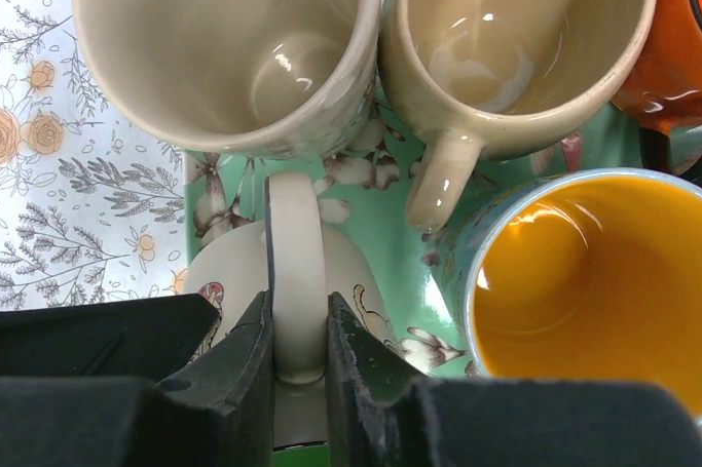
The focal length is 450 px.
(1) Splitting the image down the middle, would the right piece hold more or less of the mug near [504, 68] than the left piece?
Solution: more
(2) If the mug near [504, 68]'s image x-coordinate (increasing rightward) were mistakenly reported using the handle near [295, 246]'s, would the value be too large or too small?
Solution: too small
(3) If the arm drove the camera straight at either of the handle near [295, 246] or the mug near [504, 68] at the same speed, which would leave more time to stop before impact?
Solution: the mug
